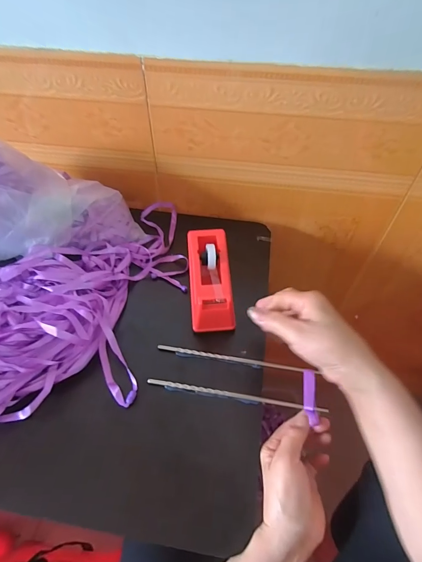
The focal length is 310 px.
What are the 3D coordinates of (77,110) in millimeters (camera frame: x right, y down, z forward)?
(-225, -289, 527)

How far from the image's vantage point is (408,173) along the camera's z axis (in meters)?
0.523

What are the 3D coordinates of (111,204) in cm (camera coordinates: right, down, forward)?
(-16.9, -13.0, 52.9)

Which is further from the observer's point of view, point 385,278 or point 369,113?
point 385,278

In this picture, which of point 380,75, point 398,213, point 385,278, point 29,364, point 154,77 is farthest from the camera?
point 385,278

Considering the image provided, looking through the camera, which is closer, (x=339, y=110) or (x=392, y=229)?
(x=339, y=110)

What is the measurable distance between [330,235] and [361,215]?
0.074 m

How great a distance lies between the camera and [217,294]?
41.1 centimetres

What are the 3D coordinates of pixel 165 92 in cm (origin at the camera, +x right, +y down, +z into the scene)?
(-7.2, -29.6, 48.9)

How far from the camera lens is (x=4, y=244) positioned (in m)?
0.488

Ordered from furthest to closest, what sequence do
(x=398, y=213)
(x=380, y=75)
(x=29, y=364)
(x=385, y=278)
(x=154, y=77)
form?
(x=385, y=278)
(x=398, y=213)
(x=154, y=77)
(x=380, y=75)
(x=29, y=364)

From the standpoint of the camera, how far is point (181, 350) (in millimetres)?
427

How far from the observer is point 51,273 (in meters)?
0.449

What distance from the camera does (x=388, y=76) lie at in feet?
1.408

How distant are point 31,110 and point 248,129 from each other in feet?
1.238

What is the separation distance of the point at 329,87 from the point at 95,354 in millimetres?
501

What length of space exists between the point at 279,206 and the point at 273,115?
17.3 cm

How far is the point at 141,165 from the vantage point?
59.4 cm

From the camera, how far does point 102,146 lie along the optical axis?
22.91 inches

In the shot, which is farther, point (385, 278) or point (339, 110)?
point (385, 278)

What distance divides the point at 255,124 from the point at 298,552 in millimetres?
549

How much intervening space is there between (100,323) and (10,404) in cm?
13.6

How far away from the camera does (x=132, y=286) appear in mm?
510
